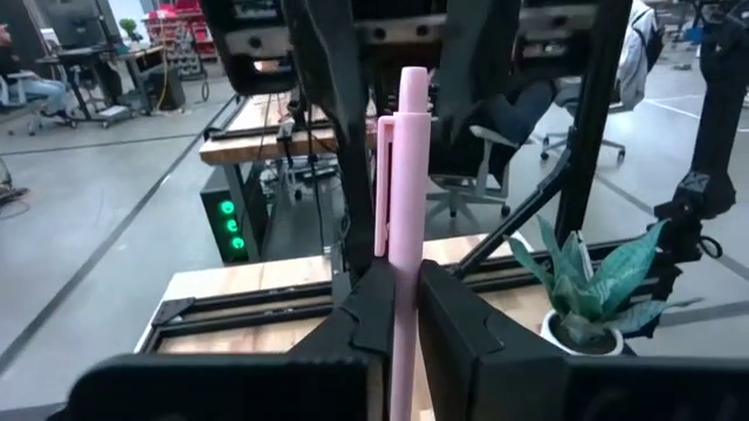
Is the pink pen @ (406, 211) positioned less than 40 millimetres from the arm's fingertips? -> yes
